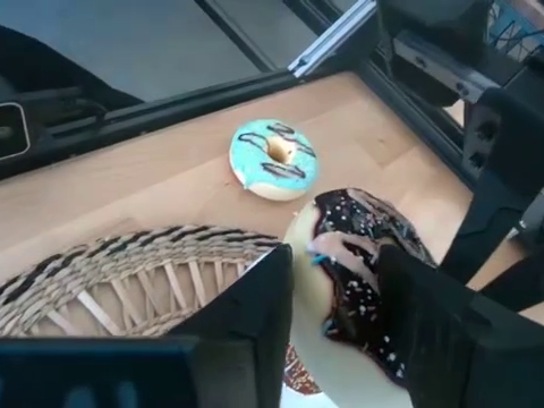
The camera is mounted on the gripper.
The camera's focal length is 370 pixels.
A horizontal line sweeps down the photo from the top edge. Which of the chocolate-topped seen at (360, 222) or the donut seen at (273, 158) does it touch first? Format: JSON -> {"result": "the donut"}
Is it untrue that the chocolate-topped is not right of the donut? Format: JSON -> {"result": "yes"}
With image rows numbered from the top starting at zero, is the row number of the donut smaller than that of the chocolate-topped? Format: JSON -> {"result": "yes"}
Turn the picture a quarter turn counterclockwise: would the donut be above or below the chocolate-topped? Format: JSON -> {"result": "below"}
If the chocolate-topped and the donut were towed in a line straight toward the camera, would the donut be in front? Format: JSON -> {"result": "no"}
